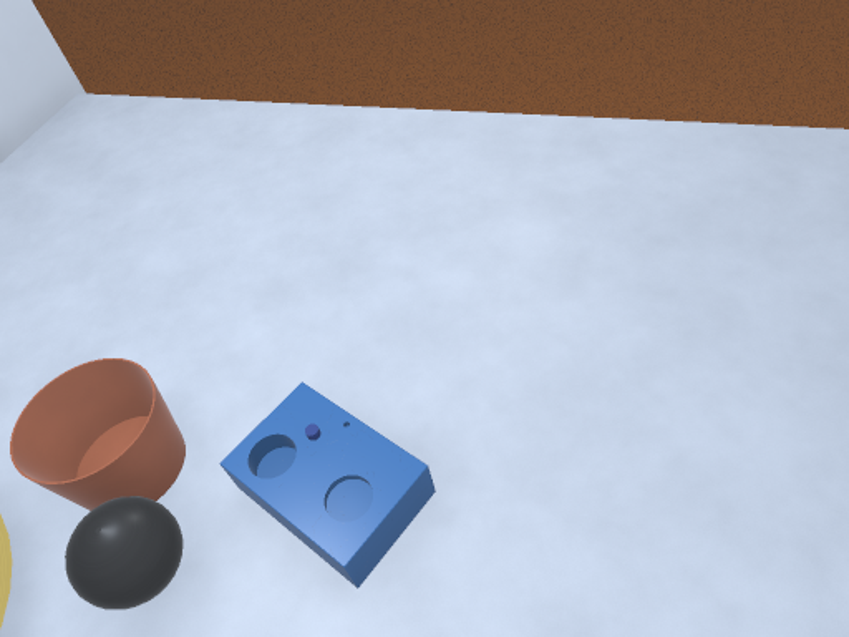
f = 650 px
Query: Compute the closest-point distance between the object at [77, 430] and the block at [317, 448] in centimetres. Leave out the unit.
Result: 4
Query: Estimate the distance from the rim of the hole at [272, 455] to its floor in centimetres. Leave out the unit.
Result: 2
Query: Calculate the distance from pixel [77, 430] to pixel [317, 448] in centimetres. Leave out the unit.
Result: 20
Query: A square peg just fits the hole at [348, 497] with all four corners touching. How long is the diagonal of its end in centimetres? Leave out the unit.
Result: 3
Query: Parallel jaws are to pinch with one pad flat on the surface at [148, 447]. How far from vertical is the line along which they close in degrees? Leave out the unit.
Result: 83
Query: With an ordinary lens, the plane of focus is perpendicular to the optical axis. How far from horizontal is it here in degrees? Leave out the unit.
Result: 41
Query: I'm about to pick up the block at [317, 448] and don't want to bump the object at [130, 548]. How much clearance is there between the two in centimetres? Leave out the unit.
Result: 4
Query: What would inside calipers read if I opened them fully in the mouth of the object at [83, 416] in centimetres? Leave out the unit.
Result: 9
